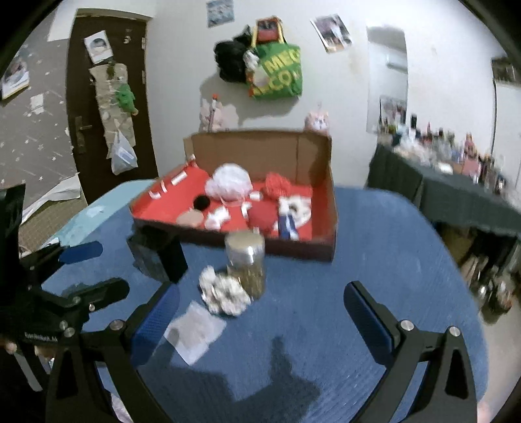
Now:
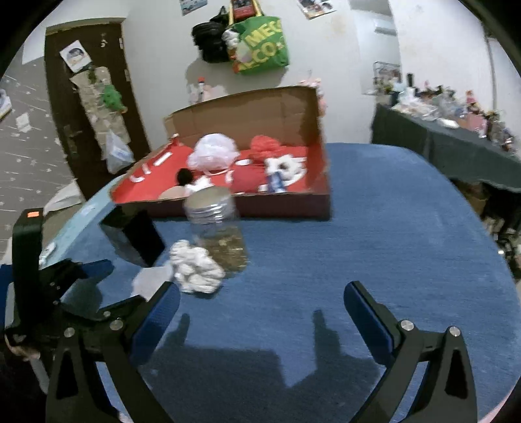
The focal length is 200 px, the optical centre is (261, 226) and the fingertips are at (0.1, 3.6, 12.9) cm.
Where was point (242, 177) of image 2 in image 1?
[258, 215]
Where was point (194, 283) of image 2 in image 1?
[224, 306]
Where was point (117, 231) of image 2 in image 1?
[150, 252]
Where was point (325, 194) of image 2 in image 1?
[332, 244]
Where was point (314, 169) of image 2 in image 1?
[320, 214]
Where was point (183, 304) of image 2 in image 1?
[212, 323]
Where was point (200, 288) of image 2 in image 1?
[229, 311]
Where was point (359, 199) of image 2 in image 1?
[355, 245]
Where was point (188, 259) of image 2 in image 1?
[222, 287]
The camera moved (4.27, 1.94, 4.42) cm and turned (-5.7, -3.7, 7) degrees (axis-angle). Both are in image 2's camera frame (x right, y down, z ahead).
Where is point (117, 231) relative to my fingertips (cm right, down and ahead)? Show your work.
Match in image 1: (150, 252)
Lens distortion: too large to triangulate
Depth by eye ≈ 17.8 cm
Right of the camera ≈ -15.8 cm
Down from the camera ≈ 0.6 cm
Offset = (right, down, depth) − fingertips = (-15.8, 0.6, 17.8) − (0.1, 3.6, 12.9) = (-15.9, -3.0, 4.9) cm
Is that point where the fingertips would close? no
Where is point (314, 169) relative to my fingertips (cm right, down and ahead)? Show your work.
Match in image 1: (320, 214)
Lens distortion: small
With the camera's turn undone = (320, 214) rotated by (5.7, 3.7, -7) degrees = (332, 185)
Parallax in x = 332 − 314 = 18 px
Pixels from centre = 332 − 261 = 71 px
Depth = (focal length × move right − pixels from centre × move ahead) / parallax = (200 × 4.27 − 71 × 4.42) / 18 = (854 − 313.82) / 18 = 540.18 / 18 = 30.0 cm
Right of the camera ≈ 8.4 cm
Down from the camera ≈ -9.0 cm
Offset = (right, down, depth) − fingertips = (8.4, -9.0, 30.0) − (0.1, 3.6, 12.9) = (8.3, -12.6, 17.1) cm
Is that point where the fingertips would close? no
